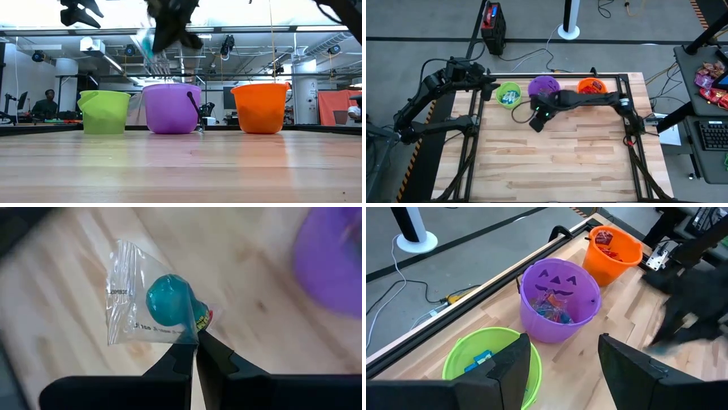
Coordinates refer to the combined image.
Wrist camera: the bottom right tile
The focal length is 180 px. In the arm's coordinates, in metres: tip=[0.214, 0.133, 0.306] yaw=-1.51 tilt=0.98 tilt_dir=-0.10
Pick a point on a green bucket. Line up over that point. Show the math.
Green bucket: pixel (468, 349)
Where the gripper would land: (516, 409)
Gap right in the picture ≈ -0.100 m
Gap up in the picture ≈ 0.080 m
Picture right, in the arm's axes = (cos(yaw), sin(yaw)) = (cos(-1.51), sin(-1.51)) = (0.061, -0.998)
Picture up, in the arm's axes = (-sin(yaw), cos(yaw)) = (0.998, 0.061)
Move = gap right * picture right + gap up * picture up = -0.100 * (0.061, -0.998) + 0.080 * (0.998, 0.061) = (0.074, 0.105) m
New position = tip + move = (0.214, 0.133) + (0.074, 0.105) = (0.288, 0.238) m
Length of the move = sqrt(0.074^2 + 0.105^2) = 0.128 m
Already lined up (within 0.02 m)? 0.128 >= 0.02, so no
